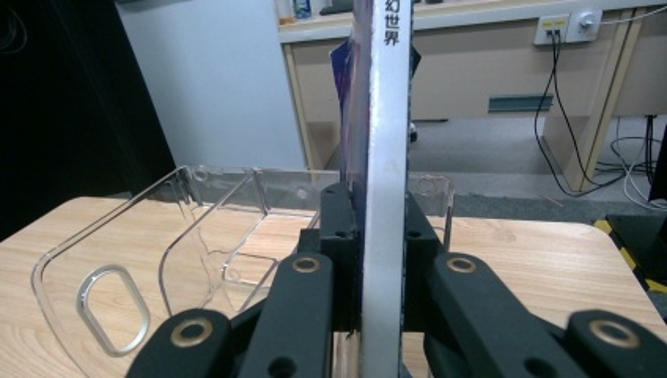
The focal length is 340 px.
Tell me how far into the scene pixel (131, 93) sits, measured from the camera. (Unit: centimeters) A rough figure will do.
147 centimeters

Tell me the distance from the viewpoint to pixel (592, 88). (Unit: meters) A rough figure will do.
1.19 meters

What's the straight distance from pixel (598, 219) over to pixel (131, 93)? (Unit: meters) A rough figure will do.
1.94 meters

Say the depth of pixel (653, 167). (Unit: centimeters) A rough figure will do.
143 centimeters

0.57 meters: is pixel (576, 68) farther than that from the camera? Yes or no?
yes

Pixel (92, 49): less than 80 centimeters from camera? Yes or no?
no

